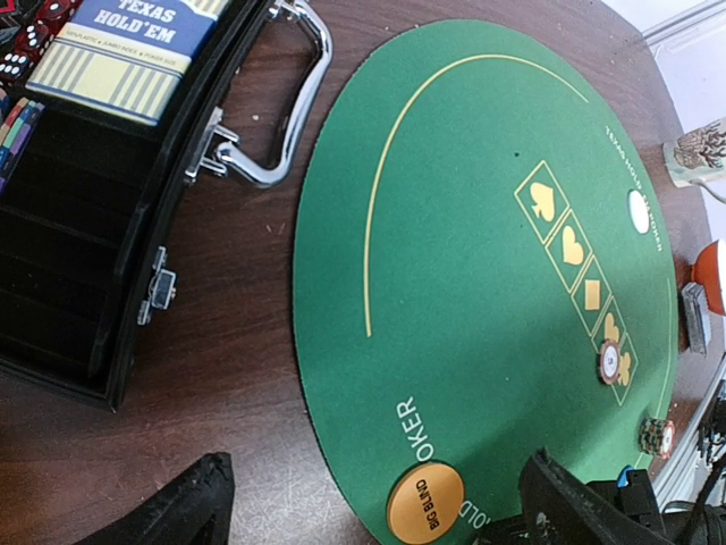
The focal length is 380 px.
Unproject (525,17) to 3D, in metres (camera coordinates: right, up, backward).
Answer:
(0.153, 0.267, -0.300)

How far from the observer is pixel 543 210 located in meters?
0.255

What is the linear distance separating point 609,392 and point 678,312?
0.234 metres

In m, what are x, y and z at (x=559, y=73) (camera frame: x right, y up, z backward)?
(0.183, 0.206, -0.306)

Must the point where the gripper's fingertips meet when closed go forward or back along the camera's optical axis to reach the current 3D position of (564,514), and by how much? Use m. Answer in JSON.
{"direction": "back", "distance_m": 0.026}

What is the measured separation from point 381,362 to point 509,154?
0.169 meters

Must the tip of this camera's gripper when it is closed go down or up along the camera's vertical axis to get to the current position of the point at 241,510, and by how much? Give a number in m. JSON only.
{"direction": "down", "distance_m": 0.049}

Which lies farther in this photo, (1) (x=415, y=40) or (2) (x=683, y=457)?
(2) (x=683, y=457)

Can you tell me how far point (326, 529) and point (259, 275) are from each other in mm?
126

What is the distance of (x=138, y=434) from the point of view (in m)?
0.127

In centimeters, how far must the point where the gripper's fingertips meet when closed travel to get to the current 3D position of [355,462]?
8.2

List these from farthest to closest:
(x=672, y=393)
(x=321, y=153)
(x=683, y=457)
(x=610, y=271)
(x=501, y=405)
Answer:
(x=683, y=457), (x=672, y=393), (x=610, y=271), (x=501, y=405), (x=321, y=153)

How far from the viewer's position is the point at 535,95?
0.275 meters

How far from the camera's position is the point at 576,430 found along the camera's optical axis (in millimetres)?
253

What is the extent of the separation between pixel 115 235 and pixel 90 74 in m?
0.068

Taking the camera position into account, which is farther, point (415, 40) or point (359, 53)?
point (415, 40)

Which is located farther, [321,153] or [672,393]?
[672,393]

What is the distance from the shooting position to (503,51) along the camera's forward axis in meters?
0.264

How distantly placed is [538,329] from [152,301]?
224mm

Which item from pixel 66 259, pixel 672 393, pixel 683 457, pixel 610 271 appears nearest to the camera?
pixel 66 259

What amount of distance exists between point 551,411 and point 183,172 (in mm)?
261

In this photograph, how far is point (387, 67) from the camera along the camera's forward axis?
20.4 centimetres

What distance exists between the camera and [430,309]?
19.8 cm

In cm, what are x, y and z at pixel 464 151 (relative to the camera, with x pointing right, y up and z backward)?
(5.6, 8.2, -22.4)

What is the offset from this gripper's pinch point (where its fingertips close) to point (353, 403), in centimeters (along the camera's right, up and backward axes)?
(-1.0, -0.4, -7.8)

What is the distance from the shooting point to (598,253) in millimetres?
288

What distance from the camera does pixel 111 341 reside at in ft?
0.330
